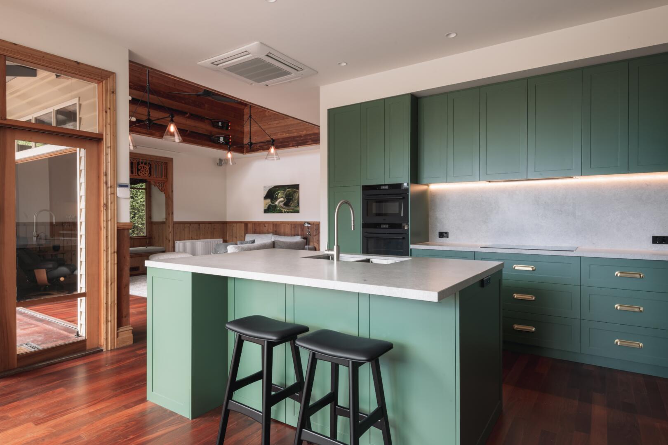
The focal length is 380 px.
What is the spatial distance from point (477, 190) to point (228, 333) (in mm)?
2968

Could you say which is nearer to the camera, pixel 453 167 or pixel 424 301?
pixel 424 301

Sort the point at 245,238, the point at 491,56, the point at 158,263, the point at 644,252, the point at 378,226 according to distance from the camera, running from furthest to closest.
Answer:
the point at 245,238, the point at 378,226, the point at 491,56, the point at 644,252, the point at 158,263

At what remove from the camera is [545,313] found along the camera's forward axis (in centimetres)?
326

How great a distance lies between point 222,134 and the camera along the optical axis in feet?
28.3

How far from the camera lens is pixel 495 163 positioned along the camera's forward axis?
3738mm

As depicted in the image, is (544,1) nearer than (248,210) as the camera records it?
Yes

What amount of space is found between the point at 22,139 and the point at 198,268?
208cm

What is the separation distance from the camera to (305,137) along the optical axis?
7895 mm

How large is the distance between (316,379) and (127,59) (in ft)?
11.0

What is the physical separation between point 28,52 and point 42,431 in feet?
8.91

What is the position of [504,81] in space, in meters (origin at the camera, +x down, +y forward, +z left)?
(-1.35, 3.68, -1.63)

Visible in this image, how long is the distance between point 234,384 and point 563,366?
2616 millimetres

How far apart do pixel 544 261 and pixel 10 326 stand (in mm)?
4289

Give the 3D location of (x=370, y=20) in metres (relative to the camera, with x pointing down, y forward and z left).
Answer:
(-1.63, 3.11, -0.30)

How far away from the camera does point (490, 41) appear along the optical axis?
11.4 feet

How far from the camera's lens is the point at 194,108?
26.2 ft

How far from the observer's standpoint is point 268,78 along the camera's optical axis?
4137mm

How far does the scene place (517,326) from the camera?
11.1ft

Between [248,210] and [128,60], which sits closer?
[128,60]

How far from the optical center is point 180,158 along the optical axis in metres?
8.98

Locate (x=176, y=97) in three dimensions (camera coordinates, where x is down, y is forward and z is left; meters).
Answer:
(-2.46, 7.59, 3.11)

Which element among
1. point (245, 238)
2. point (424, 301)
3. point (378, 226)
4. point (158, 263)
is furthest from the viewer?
point (245, 238)
